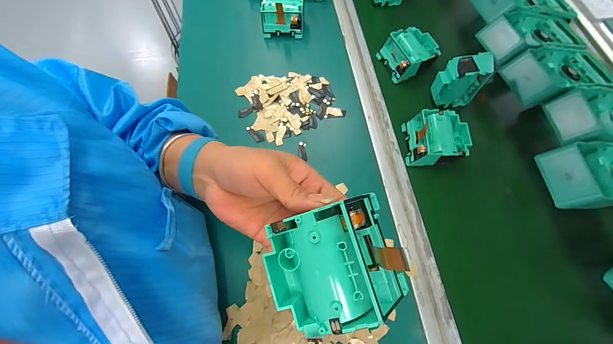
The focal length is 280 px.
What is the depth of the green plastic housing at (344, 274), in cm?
19.1
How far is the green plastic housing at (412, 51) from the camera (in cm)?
47.3
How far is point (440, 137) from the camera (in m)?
0.39
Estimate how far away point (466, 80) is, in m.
0.41
